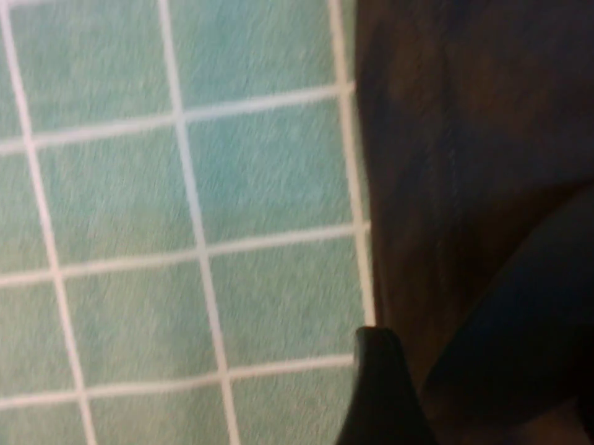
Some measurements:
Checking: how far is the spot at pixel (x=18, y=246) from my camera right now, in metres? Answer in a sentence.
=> The spot at pixel (x=18, y=246) sits 0.17 m from the camera.
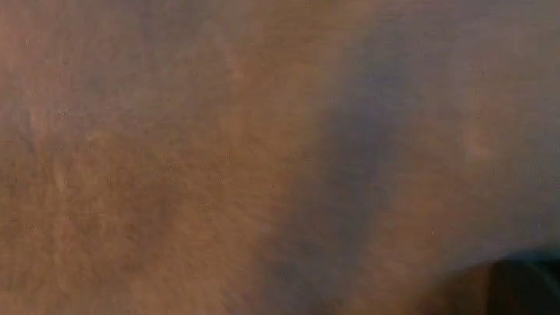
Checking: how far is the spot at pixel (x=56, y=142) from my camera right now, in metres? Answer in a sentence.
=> The spot at pixel (x=56, y=142) sits 0.14 m from the camera.
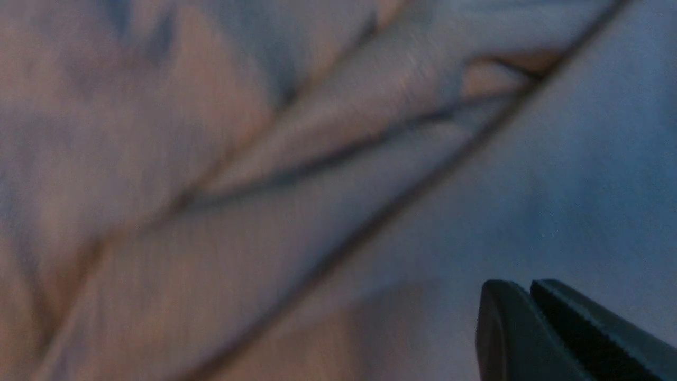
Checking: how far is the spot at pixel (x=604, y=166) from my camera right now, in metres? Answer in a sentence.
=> The spot at pixel (x=604, y=166) sits 0.17 m from the camera.
